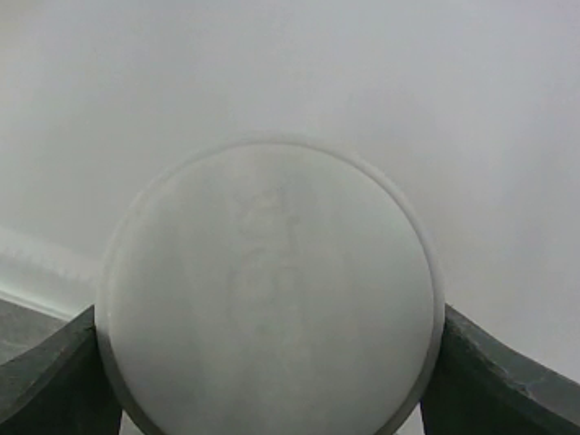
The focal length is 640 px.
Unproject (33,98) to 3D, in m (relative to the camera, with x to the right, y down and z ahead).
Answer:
(-0.085, -0.039, 0.210)

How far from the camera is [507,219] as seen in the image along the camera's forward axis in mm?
204

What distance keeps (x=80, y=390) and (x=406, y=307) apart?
59 mm

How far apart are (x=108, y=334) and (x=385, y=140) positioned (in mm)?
123

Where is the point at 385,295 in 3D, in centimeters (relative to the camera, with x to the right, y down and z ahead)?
(1.7, 1.4, 11.5)

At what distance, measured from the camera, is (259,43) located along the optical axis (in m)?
0.217

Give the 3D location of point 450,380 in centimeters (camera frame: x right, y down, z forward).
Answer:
(2.9, 3.0, 11.6)

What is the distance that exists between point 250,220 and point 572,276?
5.13 inches

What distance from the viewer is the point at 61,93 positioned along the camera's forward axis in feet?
0.691

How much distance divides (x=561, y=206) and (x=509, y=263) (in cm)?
2.6

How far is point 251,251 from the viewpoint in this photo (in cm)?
11.3

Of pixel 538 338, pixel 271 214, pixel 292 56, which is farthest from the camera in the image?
pixel 292 56

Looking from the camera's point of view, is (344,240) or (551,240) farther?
(551,240)

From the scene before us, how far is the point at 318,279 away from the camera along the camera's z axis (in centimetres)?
11.4

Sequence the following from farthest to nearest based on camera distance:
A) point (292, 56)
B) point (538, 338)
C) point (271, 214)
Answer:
point (292, 56) > point (538, 338) > point (271, 214)

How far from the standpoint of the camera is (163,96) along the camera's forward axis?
212 mm

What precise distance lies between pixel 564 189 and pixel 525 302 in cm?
4.0

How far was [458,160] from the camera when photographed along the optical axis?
0.686ft

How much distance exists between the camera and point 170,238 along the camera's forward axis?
0.113 metres

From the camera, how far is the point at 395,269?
0.377ft

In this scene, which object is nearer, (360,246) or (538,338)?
(360,246)

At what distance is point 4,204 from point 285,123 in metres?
0.094

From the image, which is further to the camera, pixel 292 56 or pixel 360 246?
pixel 292 56
